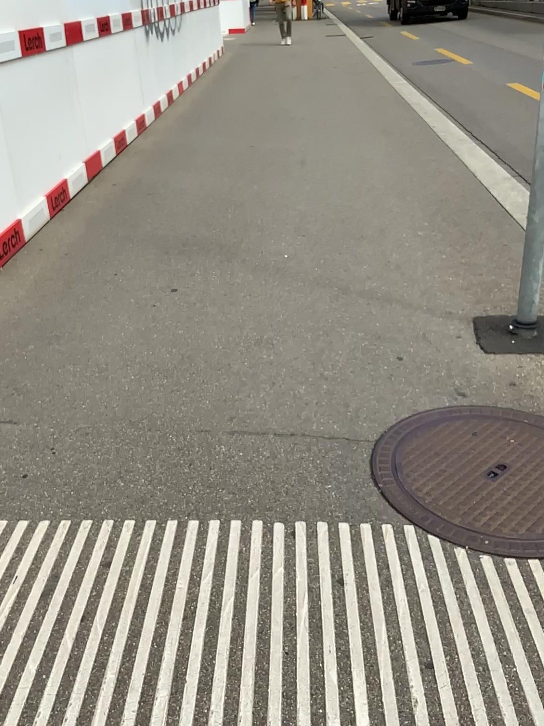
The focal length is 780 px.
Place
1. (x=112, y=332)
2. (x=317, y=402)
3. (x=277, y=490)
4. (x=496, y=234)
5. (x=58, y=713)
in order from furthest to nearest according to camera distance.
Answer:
(x=496, y=234), (x=112, y=332), (x=317, y=402), (x=277, y=490), (x=58, y=713)

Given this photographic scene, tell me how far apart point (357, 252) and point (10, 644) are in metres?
2.85

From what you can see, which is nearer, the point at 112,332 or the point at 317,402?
the point at 317,402

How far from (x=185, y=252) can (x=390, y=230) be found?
1.18 meters

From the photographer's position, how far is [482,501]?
2266mm

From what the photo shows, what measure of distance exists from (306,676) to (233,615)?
246 millimetres

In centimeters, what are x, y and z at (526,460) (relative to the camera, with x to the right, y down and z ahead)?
(79, 30, 244)

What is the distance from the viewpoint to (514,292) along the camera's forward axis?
11.5 ft

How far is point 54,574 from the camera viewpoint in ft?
6.60

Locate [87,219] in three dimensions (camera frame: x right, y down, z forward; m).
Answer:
(-1.16, -0.90, 4.85)

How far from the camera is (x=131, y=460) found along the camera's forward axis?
2.48 metres

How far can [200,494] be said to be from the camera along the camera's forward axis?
232 centimetres

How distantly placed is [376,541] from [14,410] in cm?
139

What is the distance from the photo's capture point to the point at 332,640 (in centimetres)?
181

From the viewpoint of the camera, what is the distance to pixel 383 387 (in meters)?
2.85

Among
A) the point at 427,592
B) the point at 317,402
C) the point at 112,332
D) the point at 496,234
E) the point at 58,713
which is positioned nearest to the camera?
the point at 58,713

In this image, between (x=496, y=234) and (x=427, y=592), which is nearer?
(x=427, y=592)

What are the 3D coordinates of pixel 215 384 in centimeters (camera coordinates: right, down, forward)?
(-21, 8, 291)

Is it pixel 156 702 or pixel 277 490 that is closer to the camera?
pixel 156 702

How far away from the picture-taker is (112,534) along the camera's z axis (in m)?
2.15

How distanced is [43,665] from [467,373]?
1.82 metres

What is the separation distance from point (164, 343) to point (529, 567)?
68.4 inches

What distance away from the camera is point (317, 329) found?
3.31 metres
